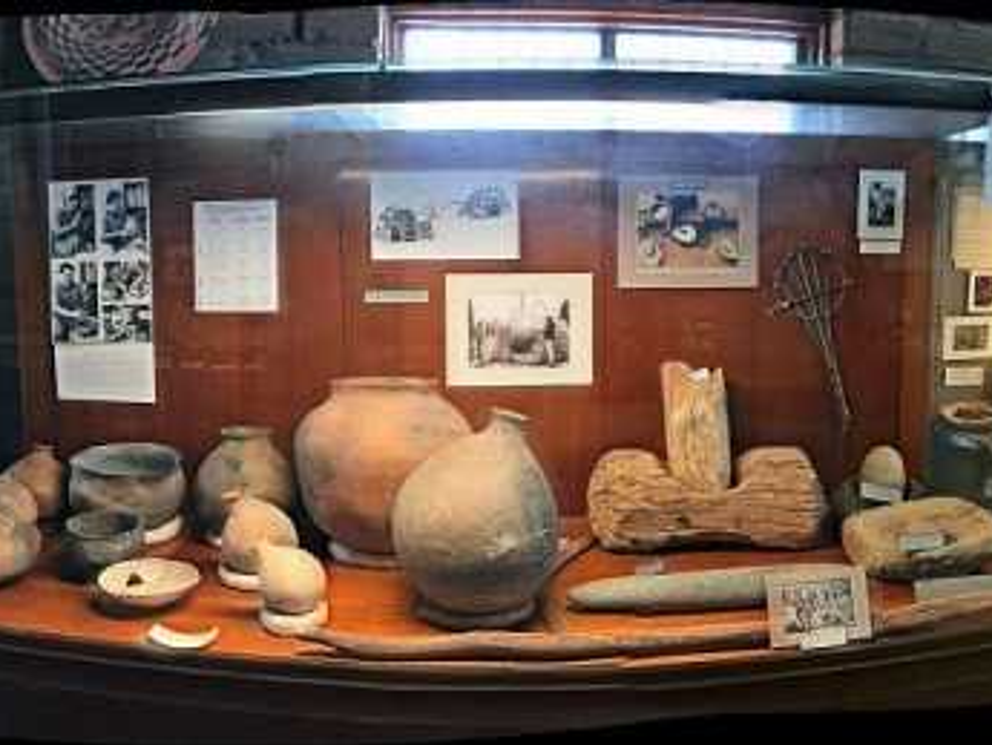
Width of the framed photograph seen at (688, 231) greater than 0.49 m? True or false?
false
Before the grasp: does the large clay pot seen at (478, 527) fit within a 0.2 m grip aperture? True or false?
false
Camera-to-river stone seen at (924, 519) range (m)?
Somewhere near 1.94 m.
